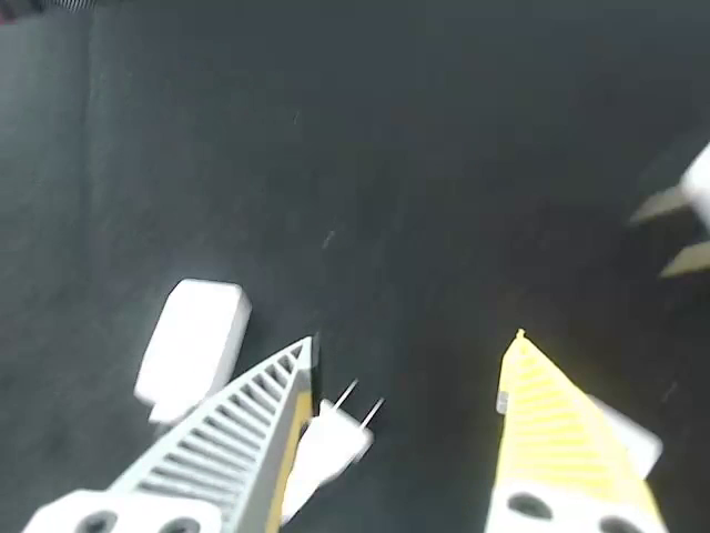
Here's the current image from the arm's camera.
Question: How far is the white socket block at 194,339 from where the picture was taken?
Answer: 0.206 m

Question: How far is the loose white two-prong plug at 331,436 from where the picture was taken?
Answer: 0.196 m

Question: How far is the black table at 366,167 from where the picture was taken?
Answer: 0.271 m

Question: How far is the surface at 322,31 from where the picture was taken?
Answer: 0.336 m

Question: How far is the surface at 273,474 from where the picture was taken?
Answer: 0.091 m

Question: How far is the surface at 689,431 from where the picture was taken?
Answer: 0.190 m

